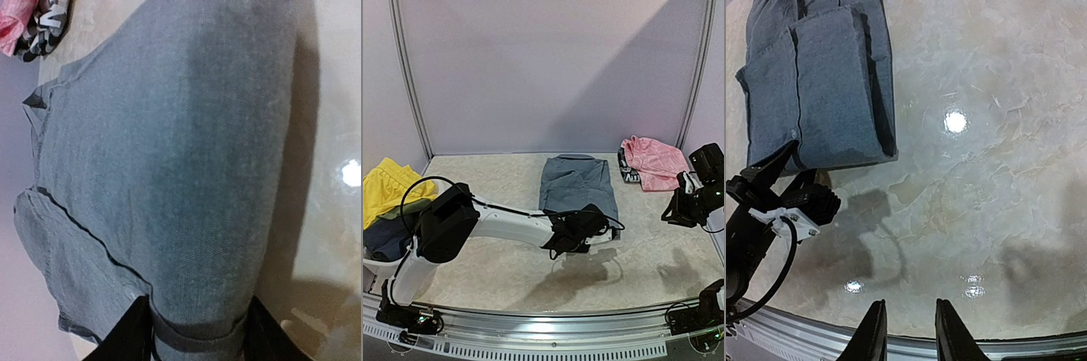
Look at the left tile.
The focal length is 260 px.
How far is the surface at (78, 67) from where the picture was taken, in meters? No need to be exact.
around 0.18 m
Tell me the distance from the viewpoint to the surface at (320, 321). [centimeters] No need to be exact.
around 7 cm
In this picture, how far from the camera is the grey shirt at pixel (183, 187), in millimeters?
around 64 mm
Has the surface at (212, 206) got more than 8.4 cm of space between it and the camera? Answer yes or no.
no
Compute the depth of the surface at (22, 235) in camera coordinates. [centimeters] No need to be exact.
around 21 cm
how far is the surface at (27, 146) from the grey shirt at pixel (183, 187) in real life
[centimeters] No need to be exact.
around 47 cm
